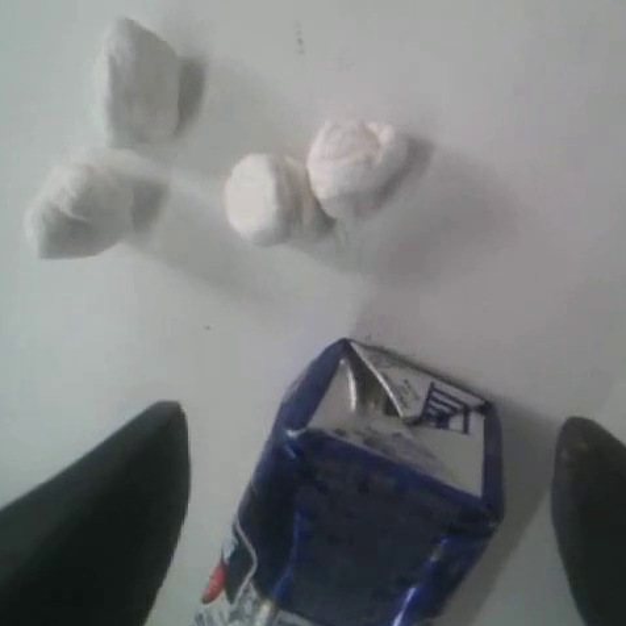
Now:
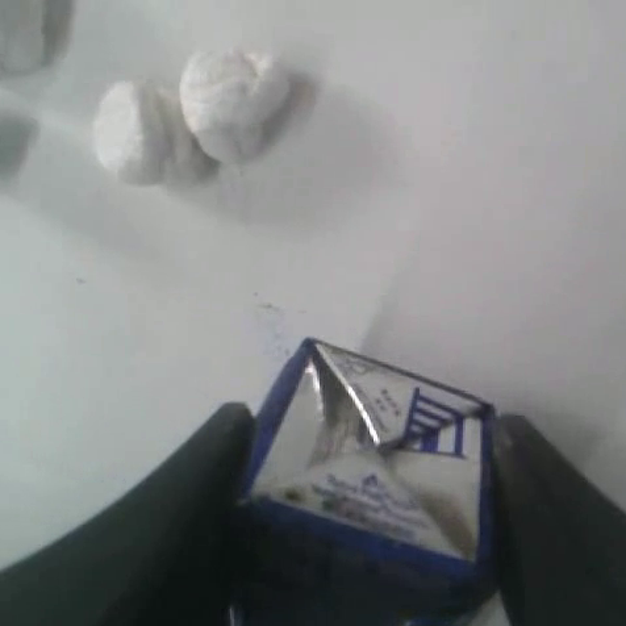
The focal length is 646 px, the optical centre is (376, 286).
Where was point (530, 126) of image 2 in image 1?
out of view
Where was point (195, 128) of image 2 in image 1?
[322, 196]
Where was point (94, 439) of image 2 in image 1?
[218, 469]
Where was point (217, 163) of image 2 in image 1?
[335, 221]
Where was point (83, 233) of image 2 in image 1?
[211, 285]
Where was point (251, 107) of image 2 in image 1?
[376, 176]
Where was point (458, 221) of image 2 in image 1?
[565, 271]
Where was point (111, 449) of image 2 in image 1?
[233, 477]
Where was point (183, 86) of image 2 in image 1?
[311, 158]
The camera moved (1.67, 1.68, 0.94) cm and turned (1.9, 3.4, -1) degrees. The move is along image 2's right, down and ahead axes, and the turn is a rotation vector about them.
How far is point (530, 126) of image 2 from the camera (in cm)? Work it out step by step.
Same point in image 1: out of view, so can't triangulate
Estimated depth ≈ 13.7 cm
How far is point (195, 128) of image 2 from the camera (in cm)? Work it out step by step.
Same point in image 1: (322, 196)
Lens distortion: small
Corrected for the turn = (322, 196) rotated by (-1.9, -3.4, 1) degrees = (285, 216)
Disparity in x = 285 - 195 = 90 px
Pixels from centre = 285 - 376 = -91 px
Depth = (focal length * move right - pixels from centre * move ahead) / disparity = (646 * 1.67 - (-91) * 0.94) / 90 = (1078.82 - (-85.54)) / 90 = 1164.36 / 90 = 12.9 cm
